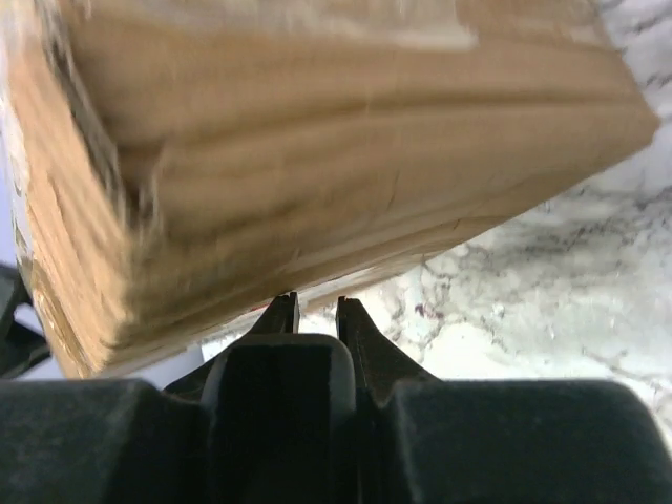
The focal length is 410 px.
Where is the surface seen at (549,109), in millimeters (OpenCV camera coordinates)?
(77, -53, 149)

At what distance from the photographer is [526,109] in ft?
0.47

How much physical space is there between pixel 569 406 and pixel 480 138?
117 mm

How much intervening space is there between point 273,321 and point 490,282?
6.68 inches

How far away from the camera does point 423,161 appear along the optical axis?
0.420ft

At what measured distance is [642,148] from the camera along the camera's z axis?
17.4cm

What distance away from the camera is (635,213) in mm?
181

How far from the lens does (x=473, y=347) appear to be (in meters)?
0.27

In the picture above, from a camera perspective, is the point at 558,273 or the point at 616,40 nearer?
the point at 616,40

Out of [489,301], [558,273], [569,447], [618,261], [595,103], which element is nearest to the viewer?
[569,447]

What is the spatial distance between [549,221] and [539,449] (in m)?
0.20

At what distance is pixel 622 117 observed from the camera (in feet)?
0.54

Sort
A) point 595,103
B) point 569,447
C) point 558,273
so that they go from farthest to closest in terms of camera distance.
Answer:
point 558,273 > point 595,103 > point 569,447

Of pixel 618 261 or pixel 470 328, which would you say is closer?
pixel 618 261

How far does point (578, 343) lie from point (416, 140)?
15.7 centimetres

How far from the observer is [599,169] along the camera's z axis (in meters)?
0.18

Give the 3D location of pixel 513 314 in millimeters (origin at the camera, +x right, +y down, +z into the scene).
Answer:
(102, 35, 238)

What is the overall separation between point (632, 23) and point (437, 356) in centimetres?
21.4

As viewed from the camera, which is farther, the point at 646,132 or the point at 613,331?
the point at 613,331

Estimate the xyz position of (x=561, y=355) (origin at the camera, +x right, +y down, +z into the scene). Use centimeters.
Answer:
(12.0, 5.5, 22.2)

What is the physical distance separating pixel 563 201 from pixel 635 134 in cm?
4.4

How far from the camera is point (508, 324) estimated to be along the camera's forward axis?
0.24 meters

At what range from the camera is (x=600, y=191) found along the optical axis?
190mm
